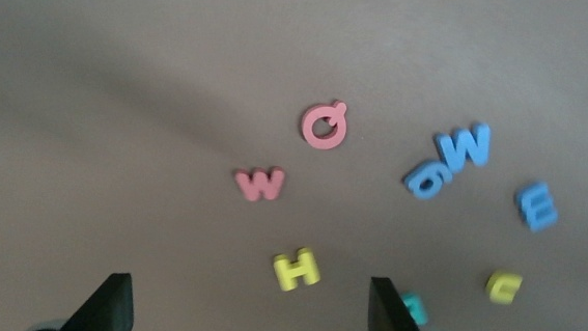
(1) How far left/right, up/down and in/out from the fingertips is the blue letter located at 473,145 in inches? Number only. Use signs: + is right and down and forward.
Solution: (6.3, -1.9, 5.7)
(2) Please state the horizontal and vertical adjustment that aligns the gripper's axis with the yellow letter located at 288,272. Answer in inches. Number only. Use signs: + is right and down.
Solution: (0.8, 2.3)
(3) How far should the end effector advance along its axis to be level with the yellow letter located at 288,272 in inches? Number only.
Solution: 6.4
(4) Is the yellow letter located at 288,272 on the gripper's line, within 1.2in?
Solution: no
